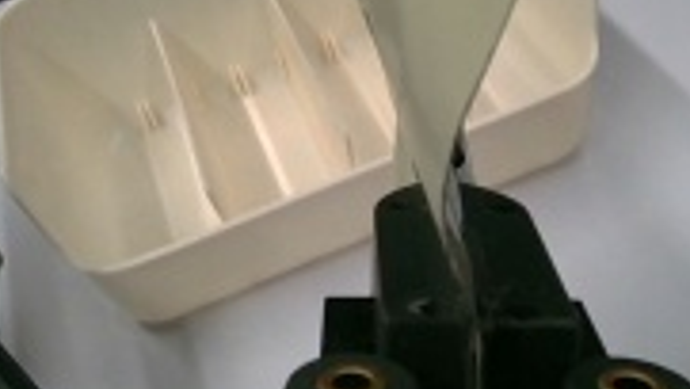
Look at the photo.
the spot at (573, 9) depth estimate: 342 mm
depth reading for the spot at (215, 383): 328 mm
the spot at (310, 348) distance from lens: 327 mm
camera-to-spot at (566, 211) distance: 348 mm
